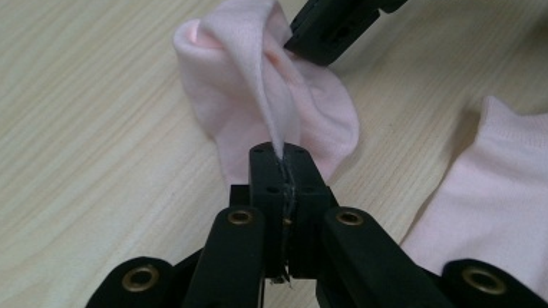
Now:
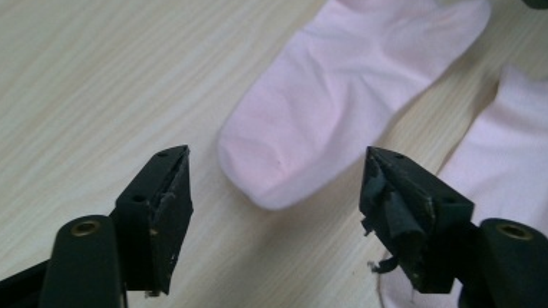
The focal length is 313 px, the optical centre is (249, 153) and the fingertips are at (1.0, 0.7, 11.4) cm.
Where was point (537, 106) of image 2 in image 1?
[527, 149]
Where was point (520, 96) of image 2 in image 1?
[505, 136]
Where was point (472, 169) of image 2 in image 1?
[448, 230]
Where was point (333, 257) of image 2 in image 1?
out of view
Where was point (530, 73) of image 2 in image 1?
[517, 103]
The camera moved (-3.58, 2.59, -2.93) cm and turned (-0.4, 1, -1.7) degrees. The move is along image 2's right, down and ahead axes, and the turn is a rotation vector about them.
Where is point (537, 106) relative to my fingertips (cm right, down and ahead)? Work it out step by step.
Match in image 1: (527, 149)
Lens distortion: small
Corrected for the turn = (527, 149) rotated by (0.4, -1, 1.7) degrees = (517, 155)
Parallax in y = 155 - 106 = 49 px
Pixels from centre = 155 - 153 = 2 px
Depth = (focal length * move down - pixels from centre * move ahead) / parallax = (313 * 2.59 - 2 * (-2.93)) / 49 = (810.67 - (-5.86)) / 49 = 816.53 / 49 = 16.7 cm
Right of the camera = (x - centre x) * depth / focal length = (537 - 249) * 16.7 / 313 = 15.4 cm
Down from the camera = (y - centre y) * depth / focal length = (106 - 153) * 16.7 / 313 = -2.5 cm
From the fingertips = (right, down, depth) - fingertips = (15.4, -2.5, 16.7) - (1.0, 0.7, 11.4) = (14.4, -3.2, 5.3) cm
Between the fingers? no
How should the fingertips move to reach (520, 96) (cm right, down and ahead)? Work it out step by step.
Match in image 1: (505, 136)
Lens distortion: small
Corrected for the turn = (505, 136) rotated by (0.4, -1, 1.7) degrees = (497, 141)
Parallax in y = 141 - 96 = 45 px
Pixels from centre = 141 - 153 = -12 px
Depth = (focal length * move down - pixels from centre * move ahead) / parallax = (313 * 2.59 - (-12) * (-2.93)) / 45 = (810.67 - 35.16) / 45 = 775.51 / 45 = 17.2 cm
Right of the camera = (x - centre x) * depth / focal length = (520 - 249) * 17.2 / 313 = 14.9 cm
Down from the camera = (y - centre y) * depth / focal length = (96 - 153) * 17.2 / 313 = -3.1 cm
From the fingertips = (right, down, depth) - fingertips = (14.9, -3.1, 17.2) - (1.0, 0.7, 11.4) = (13.9, -3.8, 5.8) cm
Between the fingers? no
